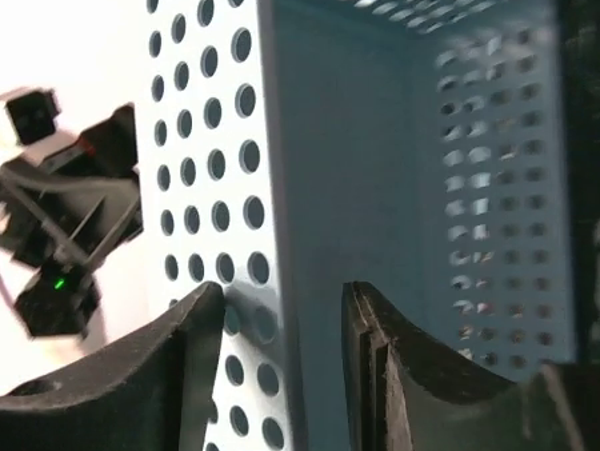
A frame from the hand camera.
Pixel x=487, y=60 is at a depth of 0.257 m.
Straight-line distance, pixel x=119, y=10 to pixel x=328, y=175: 0.675 m.
Between pixel x=119, y=10 and pixel x=139, y=368, the object deeper in the scene is pixel x=119, y=10.
The camera depth at pixel x=232, y=379 is 0.145 m.
